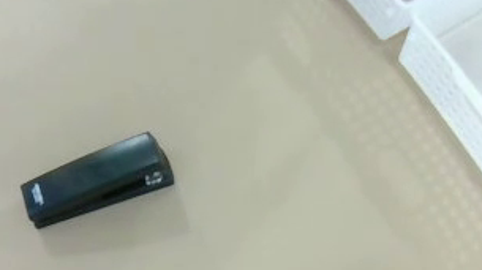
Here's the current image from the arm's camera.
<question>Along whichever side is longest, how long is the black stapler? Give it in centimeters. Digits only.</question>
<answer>11.5</answer>
